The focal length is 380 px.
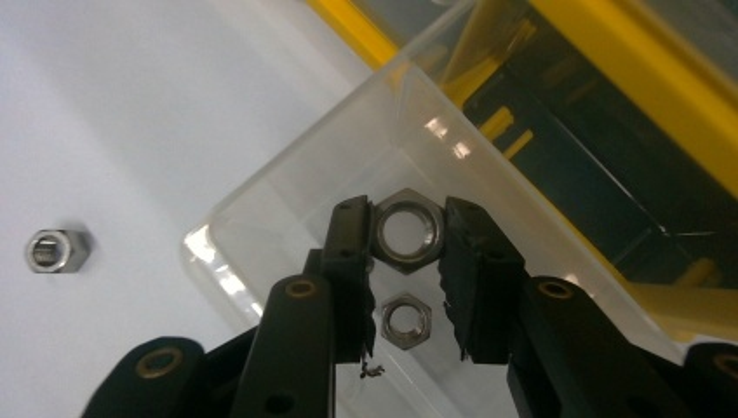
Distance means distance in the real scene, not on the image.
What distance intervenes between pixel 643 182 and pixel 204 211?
0.21 meters

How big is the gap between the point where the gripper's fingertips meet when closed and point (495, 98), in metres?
0.11

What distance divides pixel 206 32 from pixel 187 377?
206 millimetres

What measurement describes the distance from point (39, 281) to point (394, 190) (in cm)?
18.4

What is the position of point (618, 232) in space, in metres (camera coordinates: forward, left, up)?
(0.170, -0.114, -0.010)

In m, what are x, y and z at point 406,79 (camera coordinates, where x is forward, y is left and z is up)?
(0.103, -0.011, 0.036)

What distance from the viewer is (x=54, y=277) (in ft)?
0.62

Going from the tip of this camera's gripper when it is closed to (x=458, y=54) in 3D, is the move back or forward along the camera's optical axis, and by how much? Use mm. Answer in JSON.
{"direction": "forward", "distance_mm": 24}

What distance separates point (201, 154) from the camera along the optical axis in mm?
198

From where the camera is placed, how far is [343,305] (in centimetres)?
6.8

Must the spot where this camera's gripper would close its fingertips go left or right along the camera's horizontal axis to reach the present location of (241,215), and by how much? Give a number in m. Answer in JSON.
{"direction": "left", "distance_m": 0.040}

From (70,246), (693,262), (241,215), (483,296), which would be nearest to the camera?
(483,296)

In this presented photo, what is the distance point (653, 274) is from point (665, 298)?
0.073 ft

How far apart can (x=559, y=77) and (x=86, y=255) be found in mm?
247

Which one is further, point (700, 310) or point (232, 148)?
point (232, 148)

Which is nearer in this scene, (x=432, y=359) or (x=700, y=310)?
(x=700, y=310)

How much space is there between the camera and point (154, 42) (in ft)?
0.68

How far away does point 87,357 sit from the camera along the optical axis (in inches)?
7.21

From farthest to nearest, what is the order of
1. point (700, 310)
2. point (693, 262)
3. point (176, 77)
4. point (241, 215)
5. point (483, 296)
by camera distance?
point (176, 77) > point (693, 262) > point (700, 310) > point (241, 215) > point (483, 296)

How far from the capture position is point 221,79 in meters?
0.20

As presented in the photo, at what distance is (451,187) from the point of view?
0.20m

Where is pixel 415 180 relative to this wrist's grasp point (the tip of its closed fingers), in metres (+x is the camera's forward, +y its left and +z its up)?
(0.084, -0.016, 0.024)

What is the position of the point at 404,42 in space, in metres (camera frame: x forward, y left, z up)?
(0.168, -0.017, 0.075)

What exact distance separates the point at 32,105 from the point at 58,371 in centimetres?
13.9

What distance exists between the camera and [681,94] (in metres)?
0.08

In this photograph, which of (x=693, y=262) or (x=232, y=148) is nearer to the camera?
(x=693, y=262)

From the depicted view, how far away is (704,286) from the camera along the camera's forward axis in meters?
0.14
